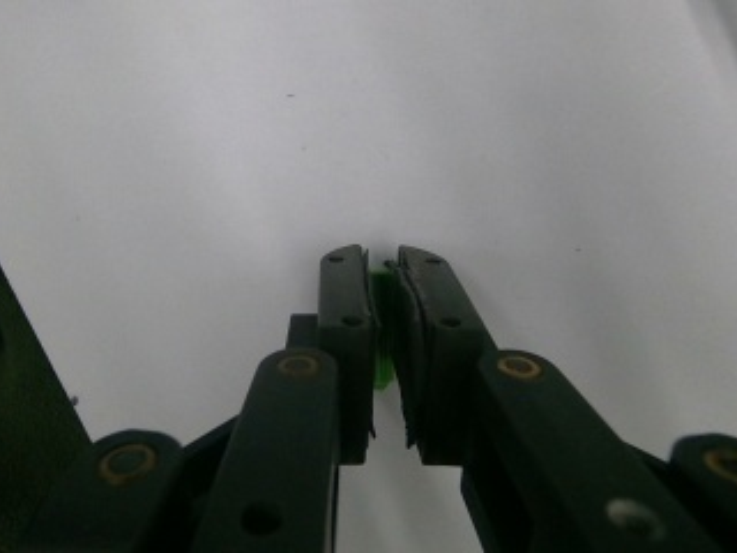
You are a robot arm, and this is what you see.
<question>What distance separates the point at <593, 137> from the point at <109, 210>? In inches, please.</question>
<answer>4.2 inches.</answer>
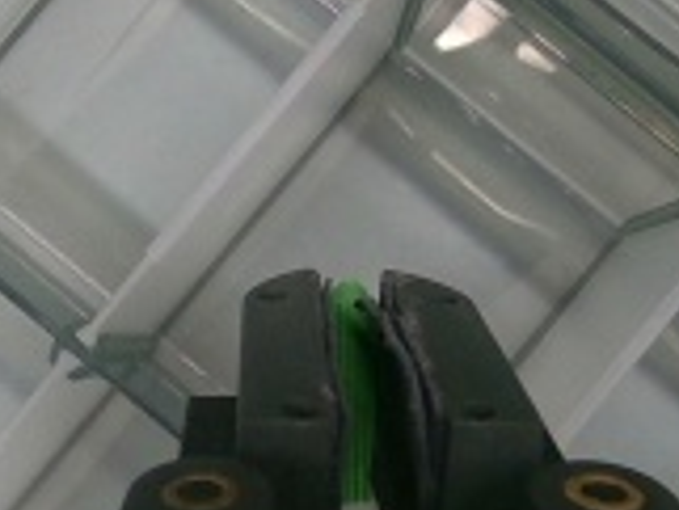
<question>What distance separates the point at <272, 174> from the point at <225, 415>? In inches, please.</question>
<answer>2.1 inches.</answer>
